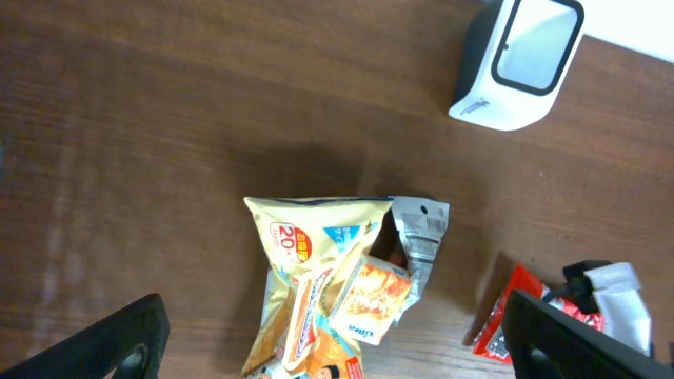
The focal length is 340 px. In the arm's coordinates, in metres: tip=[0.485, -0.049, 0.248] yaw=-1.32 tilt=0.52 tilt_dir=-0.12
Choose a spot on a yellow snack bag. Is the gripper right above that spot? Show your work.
Yellow snack bag: at (319, 232)
Spot straight below the gripper: (289, 237)
Error right in the picture ≈ 0.025 m
Error up in the picture ≈ 0.004 m
Picture right, in the arm's axes = (cos(yaw), sin(yaw)) = (cos(-1.32), sin(-1.32)) = (0.248, -0.969)
Picture up, in the arm's axes = (-sin(yaw), cos(yaw)) = (0.969, 0.248)
Move = error right × picture right + error up × picture up = 0.025 × (0.248, -0.969) + 0.004 × (0.969, 0.248) = (0.010, -0.023) m
Target = tip + move = (0.485, -0.049) + (0.010, -0.023) = (0.495, -0.072) m
Distance to move = √(0.010² + (-0.023)²) = 0.025 m
Lined up (within 0.02 m)? 0.025 ≥ 0.02, so no
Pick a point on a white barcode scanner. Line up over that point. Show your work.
White barcode scanner: at (524, 32)
Spot straight below the gripper: (289, 237)
Error right in the picture ≈ 0.210 m
Error up in the picture ≈ 0.187 m
Picture right, in the arm's axes = (cos(yaw), sin(yaw)) = (cos(-1.32), sin(-1.32)) = (0.248, -0.969)
Picture up, in the arm's axes = (-sin(yaw), cos(yaw)) = (0.969, 0.248)
Move = error right × picture right + error up × picture up = 0.210 × (0.248, -0.969) + 0.187 × (0.969, 0.248) = (0.233, -0.157) m
Target = tip + move = (0.485, -0.049) + (0.233, -0.157) = (0.718, -0.206) m
Distance to move = √(0.233² + (-0.157)²) = 0.281 m
Lined up before moving (within 0.02 m)? 0.281 ≥ 0.02, so no
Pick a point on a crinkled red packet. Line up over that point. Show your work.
Crinkled red packet: at (490, 341)
Spot straight below the gripper: (289, 237)
Error right in the picture ≈ 0.232 m
Error up in the picture ≈ -0.127 m
Picture right, in the arm's axes = (cos(yaw), sin(yaw)) = (cos(-1.32), sin(-1.32)) = (0.248, -0.969)
Picture up, in the arm's axes = (-sin(yaw), cos(yaw)) = (0.969, 0.248)
Move = error right × picture right + error up × picture up = 0.232 × (0.248, -0.969) + (-0.127) × (0.969, 0.248) = (-0.066, -0.256) m
Target = tip + move = (0.485, -0.049) + (-0.066, -0.256) = (0.419, -0.305) m
Distance to move = √((-0.066)² + (-0.256)²) = 0.264 m
Lined up before moving (within 0.02 m)? 0.264 ≥ 0.02, so no
